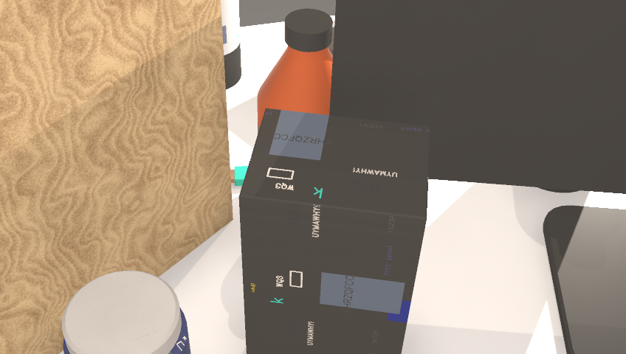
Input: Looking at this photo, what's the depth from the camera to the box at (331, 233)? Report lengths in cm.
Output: around 39.2 centimeters
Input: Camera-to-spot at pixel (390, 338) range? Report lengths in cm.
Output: around 44.5 centimeters
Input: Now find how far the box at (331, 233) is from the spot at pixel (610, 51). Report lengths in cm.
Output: around 19.0 centimeters
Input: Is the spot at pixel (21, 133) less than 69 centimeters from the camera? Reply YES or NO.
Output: YES
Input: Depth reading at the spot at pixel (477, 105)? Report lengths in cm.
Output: around 46.5 centimeters
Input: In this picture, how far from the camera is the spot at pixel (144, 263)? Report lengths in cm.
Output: around 55.5 centimeters
